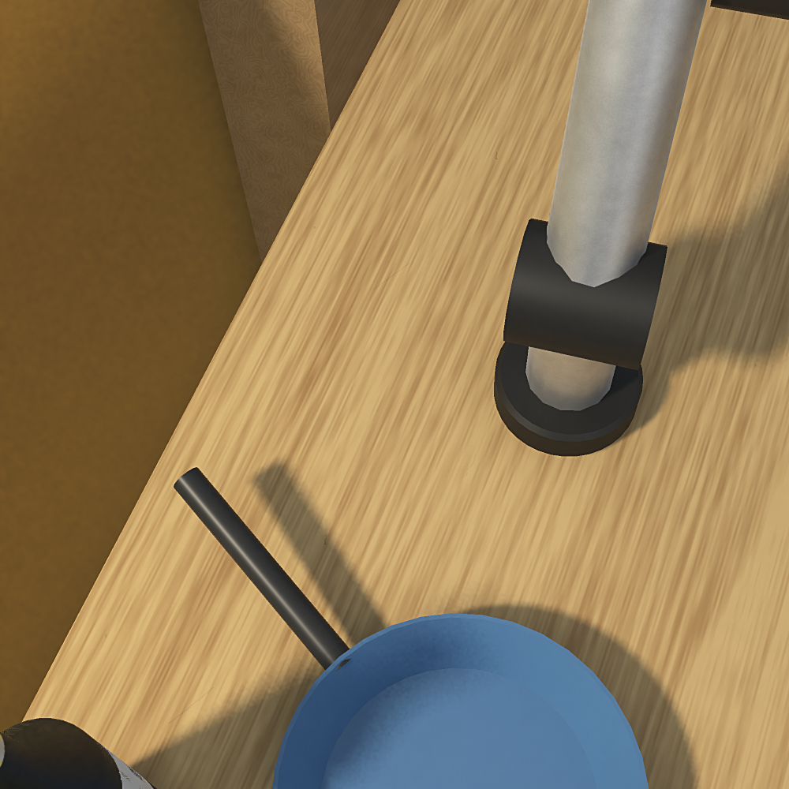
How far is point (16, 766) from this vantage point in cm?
57.7

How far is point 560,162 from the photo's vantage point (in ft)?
2.496

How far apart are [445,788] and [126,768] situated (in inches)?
8.60

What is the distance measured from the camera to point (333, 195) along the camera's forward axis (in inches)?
41.19

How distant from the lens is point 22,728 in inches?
25.14

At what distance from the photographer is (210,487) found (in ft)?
2.787

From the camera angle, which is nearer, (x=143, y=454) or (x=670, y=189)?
(x=670, y=189)

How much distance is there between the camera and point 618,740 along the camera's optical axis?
0.795 metres

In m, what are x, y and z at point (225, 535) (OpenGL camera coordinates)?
(-0.117, -0.097, -0.838)

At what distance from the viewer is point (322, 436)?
3.092 feet

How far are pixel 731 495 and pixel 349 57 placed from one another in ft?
2.142

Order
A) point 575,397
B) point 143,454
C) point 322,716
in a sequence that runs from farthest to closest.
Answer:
point 143,454 → point 575,397 → point 322,716

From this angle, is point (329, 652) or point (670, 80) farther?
point (329, 652)

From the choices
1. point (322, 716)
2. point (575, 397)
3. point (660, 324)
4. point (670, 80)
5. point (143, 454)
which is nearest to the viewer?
point (670, 80)

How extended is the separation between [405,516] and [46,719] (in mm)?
328

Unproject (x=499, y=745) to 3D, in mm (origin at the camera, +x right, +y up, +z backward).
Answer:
(71, -239, -826)

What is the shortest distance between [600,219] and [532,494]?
9.72 inches

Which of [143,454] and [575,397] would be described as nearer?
[575,397]

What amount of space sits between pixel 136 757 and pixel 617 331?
436 millimetres

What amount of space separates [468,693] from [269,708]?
0.139 metres

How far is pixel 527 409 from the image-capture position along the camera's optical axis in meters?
0.908

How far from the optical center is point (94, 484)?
1.347m

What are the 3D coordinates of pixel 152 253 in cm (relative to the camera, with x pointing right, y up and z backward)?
(-25.8, 15.0, -129.8)
